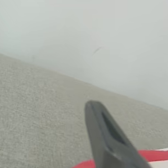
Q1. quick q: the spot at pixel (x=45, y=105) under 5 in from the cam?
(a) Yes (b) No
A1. b

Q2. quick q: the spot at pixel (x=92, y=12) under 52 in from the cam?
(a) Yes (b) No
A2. a

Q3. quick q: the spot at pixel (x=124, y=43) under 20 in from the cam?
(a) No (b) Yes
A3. a

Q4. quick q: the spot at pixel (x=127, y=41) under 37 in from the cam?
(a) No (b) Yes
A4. b

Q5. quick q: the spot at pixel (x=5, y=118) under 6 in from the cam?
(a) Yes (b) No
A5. b

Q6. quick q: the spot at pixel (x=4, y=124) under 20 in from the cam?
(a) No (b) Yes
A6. b

